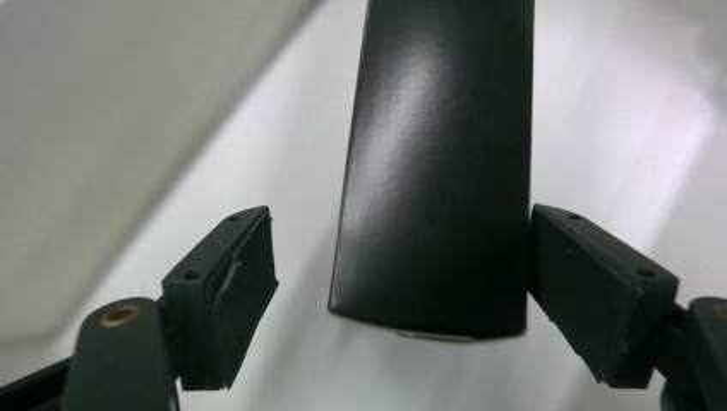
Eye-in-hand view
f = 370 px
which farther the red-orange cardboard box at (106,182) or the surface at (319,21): Not in this picture.
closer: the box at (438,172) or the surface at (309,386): The box at (438,172).
